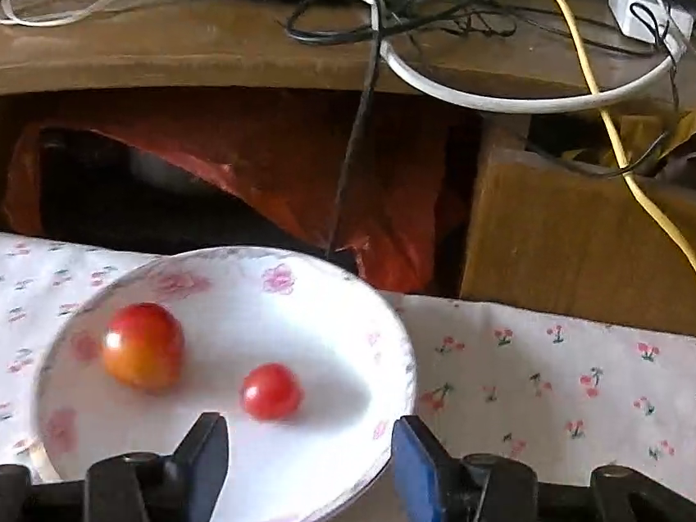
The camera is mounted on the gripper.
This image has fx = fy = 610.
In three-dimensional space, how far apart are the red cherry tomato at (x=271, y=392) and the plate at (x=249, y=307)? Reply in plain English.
From the red cherry tomato at (x=271, y=392) to the plate at (x=249, y=307) it is 7.1 centimetres.
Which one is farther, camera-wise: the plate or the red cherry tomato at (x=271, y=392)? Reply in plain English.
In this photo, of the plate and the red cherry tomato at (x=271, y=392), the more distant one is the plate.
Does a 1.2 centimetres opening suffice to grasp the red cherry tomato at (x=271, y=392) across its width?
No.
